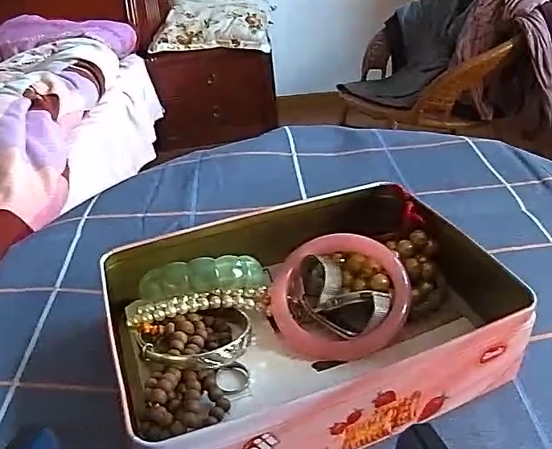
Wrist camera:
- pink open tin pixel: (x=340, y=425)
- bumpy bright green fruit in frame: false
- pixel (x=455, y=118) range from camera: 117.2 cm
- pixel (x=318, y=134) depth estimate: 51.2 cm
